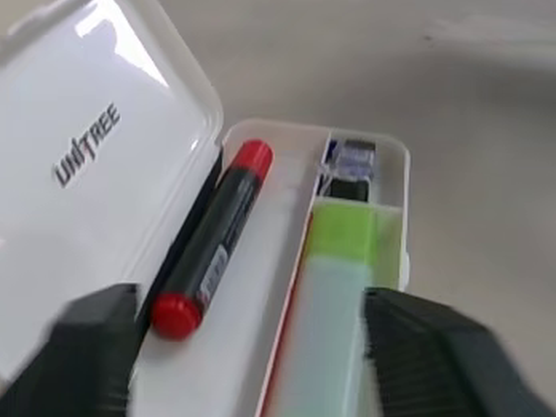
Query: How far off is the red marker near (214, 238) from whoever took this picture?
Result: 228 millimeters.
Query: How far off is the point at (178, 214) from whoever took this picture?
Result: 240 millimeters.
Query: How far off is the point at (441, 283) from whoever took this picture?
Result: 247 millimeters.
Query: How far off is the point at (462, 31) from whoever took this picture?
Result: 465 millimeters.
